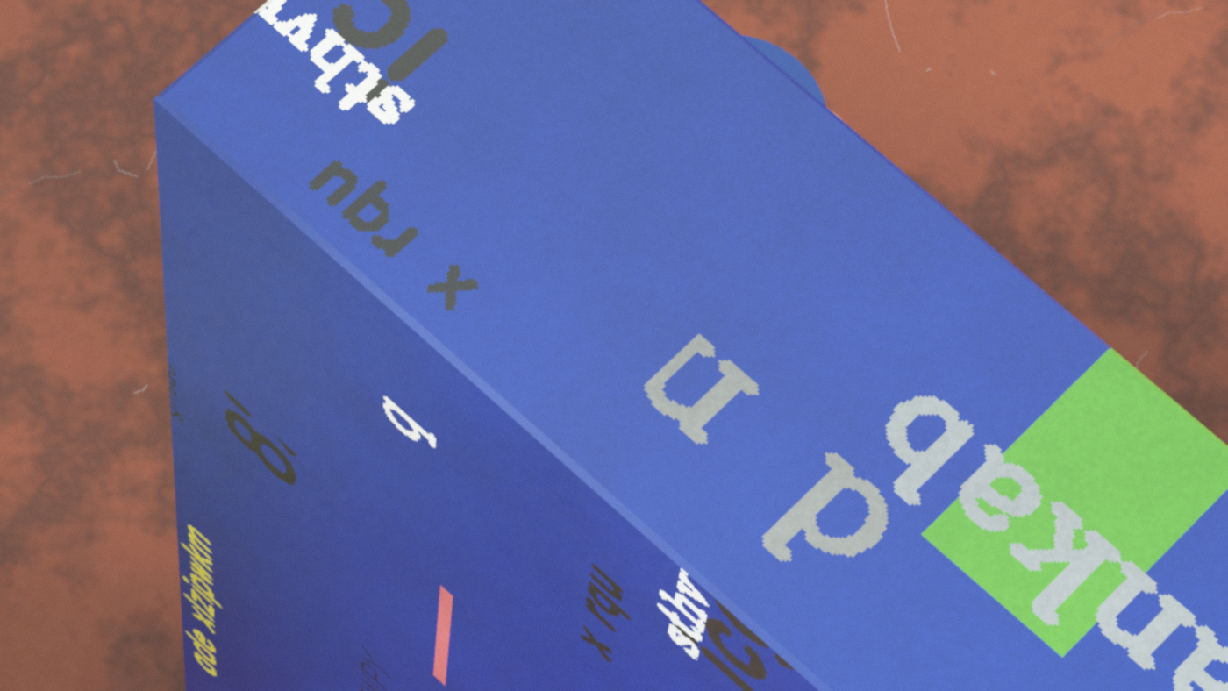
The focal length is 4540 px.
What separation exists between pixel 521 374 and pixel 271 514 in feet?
0.322

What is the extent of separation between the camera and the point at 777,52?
27.91 inches

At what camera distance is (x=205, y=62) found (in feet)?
1.742

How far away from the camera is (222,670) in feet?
2.219

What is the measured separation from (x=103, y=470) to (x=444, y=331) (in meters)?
0.302

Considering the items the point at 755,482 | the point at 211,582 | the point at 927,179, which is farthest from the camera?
the point at 927,179

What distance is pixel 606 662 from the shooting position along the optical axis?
548 mm

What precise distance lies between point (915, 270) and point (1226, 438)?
31.3 cm

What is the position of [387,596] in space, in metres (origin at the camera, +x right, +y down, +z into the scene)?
(-0.030, 0.033, 0.593)

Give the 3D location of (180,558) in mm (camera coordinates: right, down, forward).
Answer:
(-62, 31, 652)

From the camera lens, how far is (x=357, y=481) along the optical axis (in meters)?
0.570

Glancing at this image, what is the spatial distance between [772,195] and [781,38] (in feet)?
1.090

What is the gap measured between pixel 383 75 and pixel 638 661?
0.249 ft

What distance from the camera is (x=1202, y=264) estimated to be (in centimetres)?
84.3

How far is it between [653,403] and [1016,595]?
0.152ft

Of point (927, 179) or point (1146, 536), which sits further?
point (927, 179)

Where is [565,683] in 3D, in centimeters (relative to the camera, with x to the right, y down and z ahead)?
(-0.6, 4.2, 56.5)

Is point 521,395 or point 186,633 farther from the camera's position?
point 186,633

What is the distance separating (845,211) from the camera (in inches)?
20.79

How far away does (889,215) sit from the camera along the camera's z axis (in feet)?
1.733

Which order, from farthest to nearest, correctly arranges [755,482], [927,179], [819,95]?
[927,179] → [819,95] → [755,482]

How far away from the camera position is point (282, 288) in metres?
0.541
